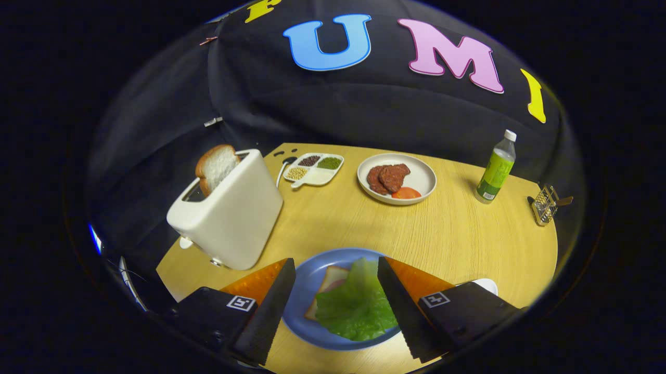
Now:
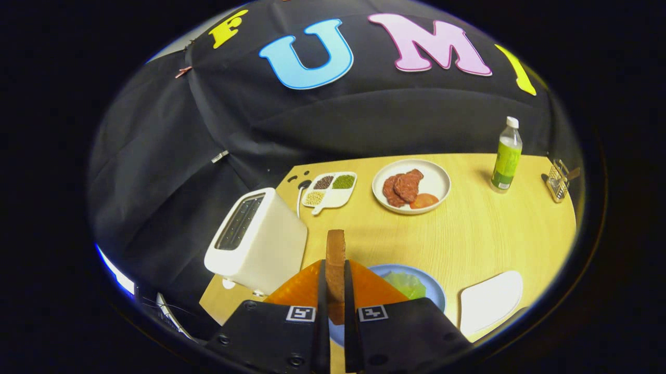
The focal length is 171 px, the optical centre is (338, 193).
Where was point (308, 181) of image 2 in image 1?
[294, 157]
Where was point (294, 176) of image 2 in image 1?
[281, 152]
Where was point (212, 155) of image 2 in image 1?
[206, 119]
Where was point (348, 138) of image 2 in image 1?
[343, 124]
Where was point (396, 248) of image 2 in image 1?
[370, 234]
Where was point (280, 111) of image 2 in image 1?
[285, 87]
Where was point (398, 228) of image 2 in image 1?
[376, 215]
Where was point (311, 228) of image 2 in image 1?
[287, 202]
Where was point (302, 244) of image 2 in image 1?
[274, 214]
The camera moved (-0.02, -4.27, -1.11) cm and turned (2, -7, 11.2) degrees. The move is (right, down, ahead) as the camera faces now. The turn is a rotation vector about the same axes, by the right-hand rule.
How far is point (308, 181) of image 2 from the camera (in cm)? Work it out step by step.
In image 1: (294, 157)
Lens distortion: too large to triangulate
Depth by eye: about 62.6 cm
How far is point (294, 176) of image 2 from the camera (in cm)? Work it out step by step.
In image 1: (281, 152)
Lens distortion: too large to triangulate
Depth by eye: about 69.7 cm
